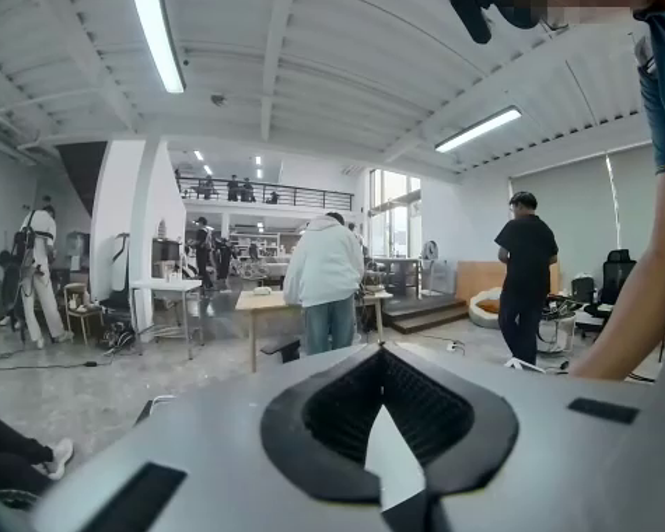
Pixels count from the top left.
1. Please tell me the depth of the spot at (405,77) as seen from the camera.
146.3 cm
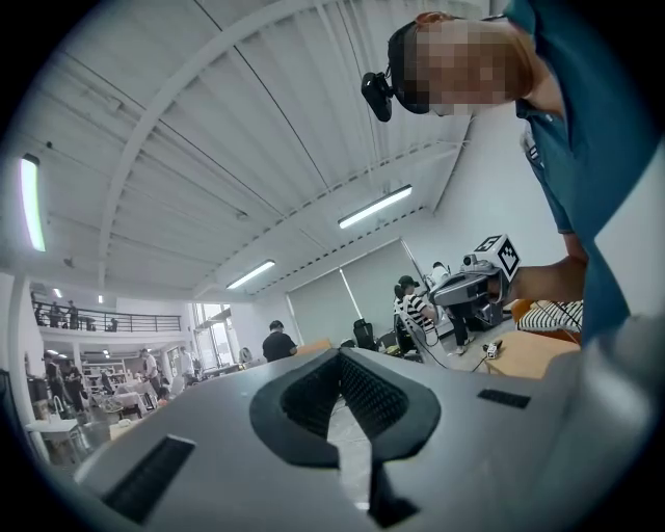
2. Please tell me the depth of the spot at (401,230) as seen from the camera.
360.4 cm
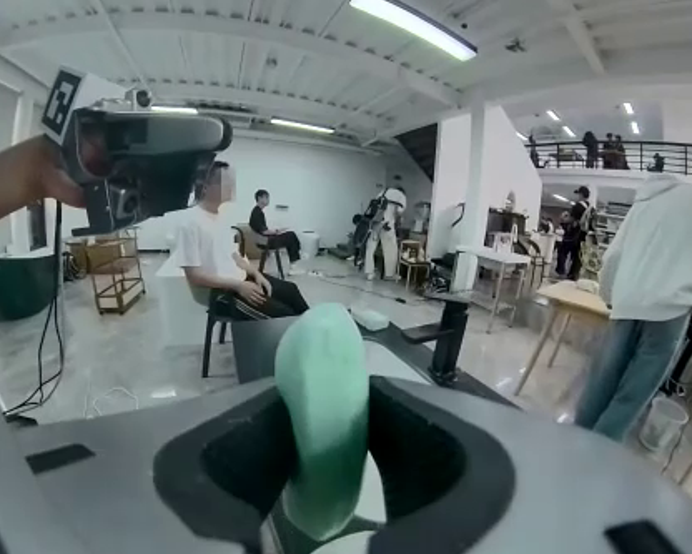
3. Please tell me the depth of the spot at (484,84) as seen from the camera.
234.9 cm
